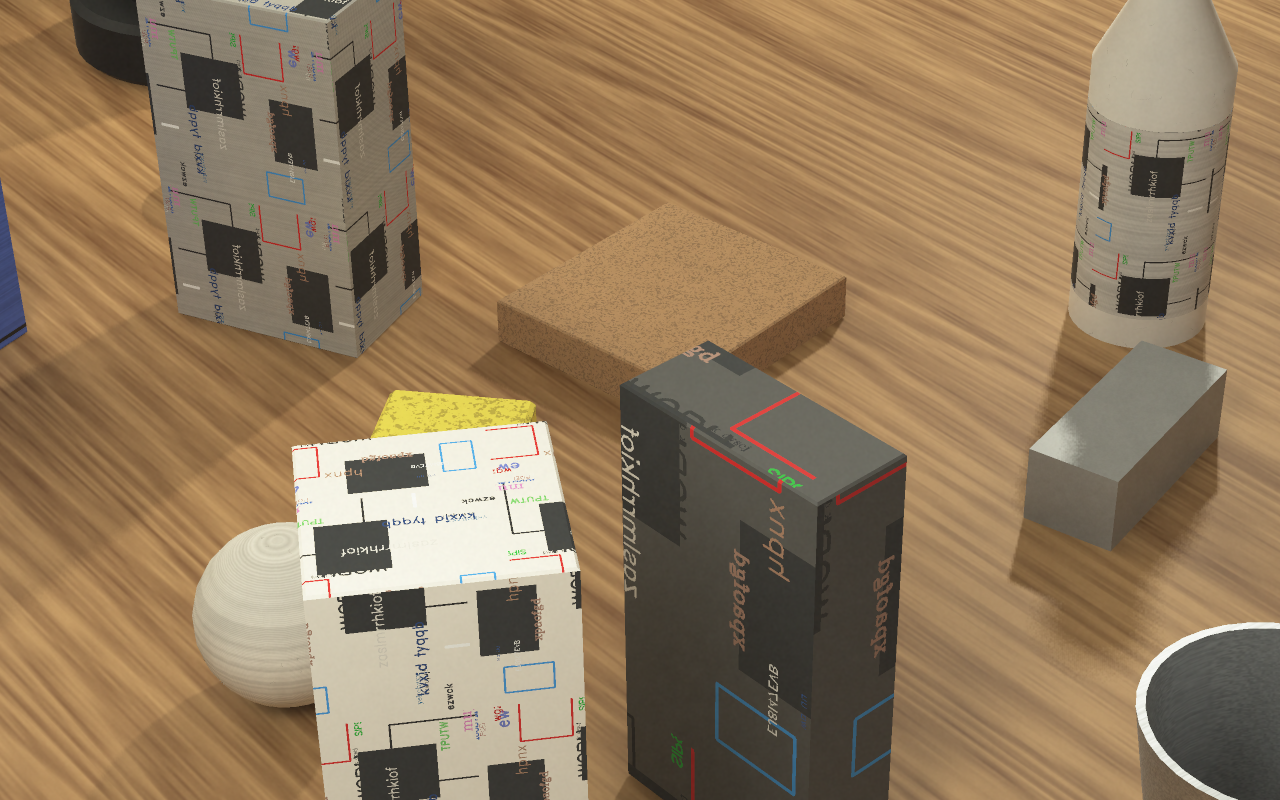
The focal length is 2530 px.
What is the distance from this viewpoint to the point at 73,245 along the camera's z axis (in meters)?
1.202

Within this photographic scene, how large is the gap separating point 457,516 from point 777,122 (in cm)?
65.6

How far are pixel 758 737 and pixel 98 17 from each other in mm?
681

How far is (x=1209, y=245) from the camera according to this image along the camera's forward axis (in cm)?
109.9

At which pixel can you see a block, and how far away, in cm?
(1124, 444), 99.6 cm

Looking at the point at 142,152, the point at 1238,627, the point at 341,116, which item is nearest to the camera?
the point at 1238,627

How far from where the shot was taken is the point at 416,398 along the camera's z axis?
1046 mm

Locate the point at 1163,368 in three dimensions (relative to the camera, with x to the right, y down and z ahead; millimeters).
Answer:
(215, -13, 1040)

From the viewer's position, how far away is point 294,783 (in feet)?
2.920

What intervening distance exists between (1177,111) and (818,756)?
37.7 centimetres

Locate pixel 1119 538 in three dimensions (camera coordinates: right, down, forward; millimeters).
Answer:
(189, 55, 998)

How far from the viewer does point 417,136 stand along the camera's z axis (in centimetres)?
128.8

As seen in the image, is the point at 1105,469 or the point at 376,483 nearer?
the point at 376,483

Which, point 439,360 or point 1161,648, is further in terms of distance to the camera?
point 439,360

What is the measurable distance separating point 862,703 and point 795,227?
0.438 metres

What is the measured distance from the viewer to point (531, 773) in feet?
2.267

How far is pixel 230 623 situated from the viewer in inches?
34.87

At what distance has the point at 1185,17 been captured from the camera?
104.1 centimetres
